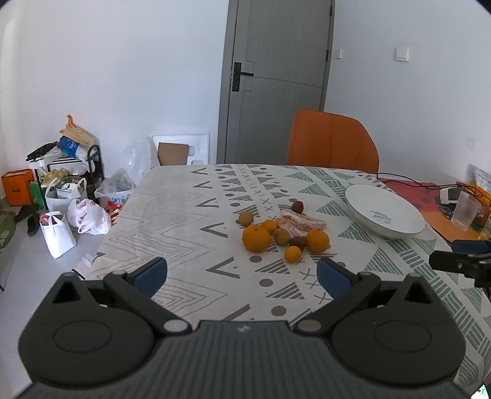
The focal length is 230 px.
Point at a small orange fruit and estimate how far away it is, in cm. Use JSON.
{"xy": [256, 238], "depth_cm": 32.7}
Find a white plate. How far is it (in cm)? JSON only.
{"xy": [377, 208], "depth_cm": 48.0}
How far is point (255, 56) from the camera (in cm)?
147.7
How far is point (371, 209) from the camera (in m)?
0.47
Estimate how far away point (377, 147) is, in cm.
120.8
